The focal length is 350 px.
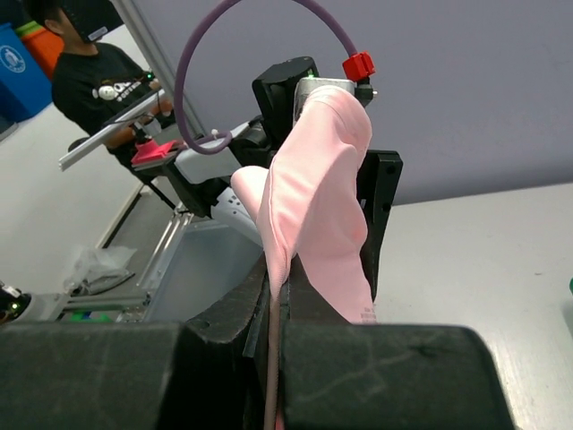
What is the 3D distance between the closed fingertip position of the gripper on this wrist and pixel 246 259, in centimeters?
73.4

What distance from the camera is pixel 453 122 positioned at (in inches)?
28.15

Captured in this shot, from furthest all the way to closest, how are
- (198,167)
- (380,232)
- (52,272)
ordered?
(52,272) > (198,167) > (380,232)

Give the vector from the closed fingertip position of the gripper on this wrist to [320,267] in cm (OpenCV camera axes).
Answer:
(1.7, 0.5, 0.6)

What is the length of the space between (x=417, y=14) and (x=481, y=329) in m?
0.537

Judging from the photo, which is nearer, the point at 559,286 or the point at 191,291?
the point at 559,286

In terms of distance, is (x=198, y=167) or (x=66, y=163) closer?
(x=198, y=167)

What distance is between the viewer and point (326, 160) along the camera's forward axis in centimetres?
13.9

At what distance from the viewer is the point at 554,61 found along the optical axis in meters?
0.613

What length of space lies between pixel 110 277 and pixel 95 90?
132.3 centimetres

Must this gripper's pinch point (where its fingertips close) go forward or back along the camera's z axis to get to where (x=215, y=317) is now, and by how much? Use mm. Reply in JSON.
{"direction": "back", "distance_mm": 72}

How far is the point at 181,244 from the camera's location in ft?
3.287

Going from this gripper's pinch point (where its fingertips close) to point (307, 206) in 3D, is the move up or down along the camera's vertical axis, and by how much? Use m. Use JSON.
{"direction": "up", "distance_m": 0.021}

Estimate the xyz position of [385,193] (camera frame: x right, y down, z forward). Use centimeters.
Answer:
(7.8, -1.7, 30.1)

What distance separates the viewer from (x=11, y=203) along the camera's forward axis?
1991 millimetres

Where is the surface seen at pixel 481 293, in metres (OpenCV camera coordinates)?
(0.333, 0.142, 0.620)

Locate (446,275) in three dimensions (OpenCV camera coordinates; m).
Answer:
(0.291, 0.119, 0.667)

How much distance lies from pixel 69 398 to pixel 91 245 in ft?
9.229

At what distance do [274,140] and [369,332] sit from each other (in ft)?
1.254

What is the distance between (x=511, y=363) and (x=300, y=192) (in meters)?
0.566

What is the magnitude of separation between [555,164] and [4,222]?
2.495 metres

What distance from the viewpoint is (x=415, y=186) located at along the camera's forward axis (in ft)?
2.756

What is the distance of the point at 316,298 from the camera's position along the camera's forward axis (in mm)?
91

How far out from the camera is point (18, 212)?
202.3 centimetres

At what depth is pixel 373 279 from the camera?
30.3 cm

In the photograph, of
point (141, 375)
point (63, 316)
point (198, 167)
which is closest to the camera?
point (141, 375)

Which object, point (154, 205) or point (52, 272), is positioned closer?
point (52, 272)
